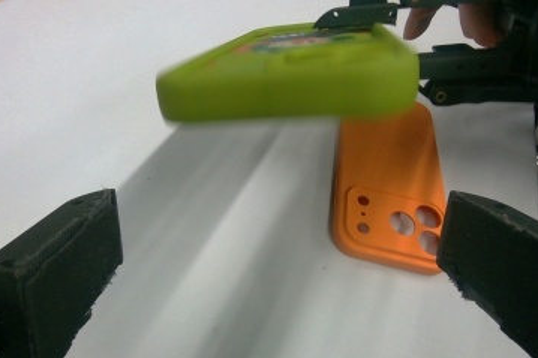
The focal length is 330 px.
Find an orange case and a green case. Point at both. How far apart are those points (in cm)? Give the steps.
Orange case: at (388, 214), depth ≈ 20.4 cm
Green case: at (292, 71), depth ≈ 10.8 cm
Gap in the image plane ≈ 9.4 cm
Depth gap = 20.4 - 10.8 = 9.6 cm
Distance = √(gap in the image plane² + depth gap²) = √(9.4² + 9.6²) = 13.4 cm
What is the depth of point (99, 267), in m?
0.075
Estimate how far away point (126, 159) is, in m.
0.223
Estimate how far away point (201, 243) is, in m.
0.195
